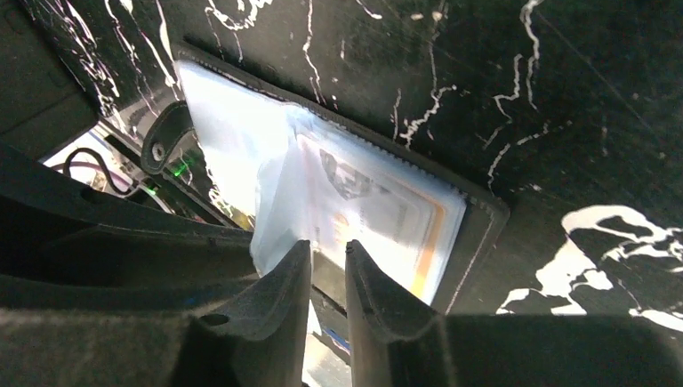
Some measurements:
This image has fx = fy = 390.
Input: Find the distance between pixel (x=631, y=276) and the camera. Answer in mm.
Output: 106
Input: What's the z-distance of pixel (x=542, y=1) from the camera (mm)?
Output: 76
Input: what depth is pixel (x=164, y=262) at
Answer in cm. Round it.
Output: 15
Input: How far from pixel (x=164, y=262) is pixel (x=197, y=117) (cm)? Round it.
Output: 7
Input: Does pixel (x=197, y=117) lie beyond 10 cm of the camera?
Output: Yes
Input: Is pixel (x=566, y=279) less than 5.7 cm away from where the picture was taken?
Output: No
